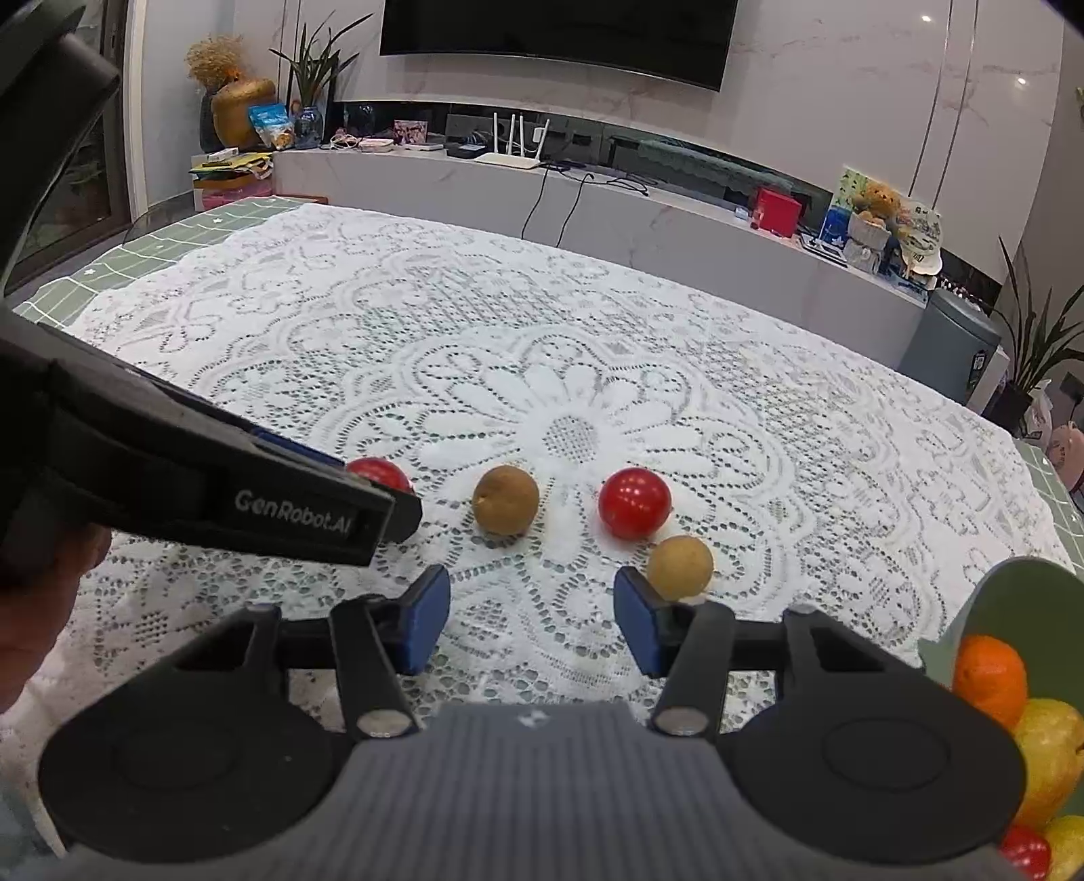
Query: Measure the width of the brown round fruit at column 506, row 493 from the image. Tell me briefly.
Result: My estimate is 2.6 cm.
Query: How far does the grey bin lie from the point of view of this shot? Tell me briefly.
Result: 99.4 cm, roughly.
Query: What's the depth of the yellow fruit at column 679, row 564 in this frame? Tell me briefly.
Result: It's 18.1 cm away.
